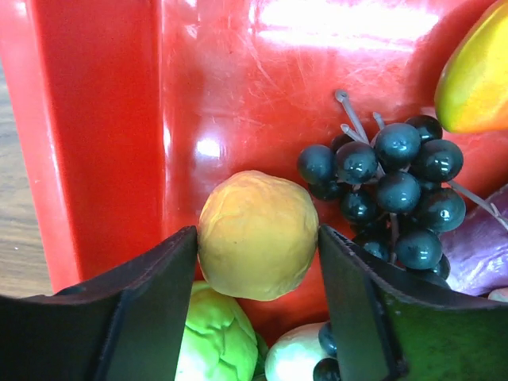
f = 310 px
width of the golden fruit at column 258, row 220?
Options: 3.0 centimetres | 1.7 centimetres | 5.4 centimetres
5.4 centimetres
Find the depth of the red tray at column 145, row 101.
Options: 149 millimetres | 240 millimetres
149 millimetres
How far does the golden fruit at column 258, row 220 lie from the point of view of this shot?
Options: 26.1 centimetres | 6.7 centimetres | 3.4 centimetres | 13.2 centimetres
13.2 centimetres
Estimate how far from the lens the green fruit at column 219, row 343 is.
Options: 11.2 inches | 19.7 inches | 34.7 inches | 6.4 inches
6.4 inches
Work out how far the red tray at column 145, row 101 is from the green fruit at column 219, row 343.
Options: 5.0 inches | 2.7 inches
5.0 inches
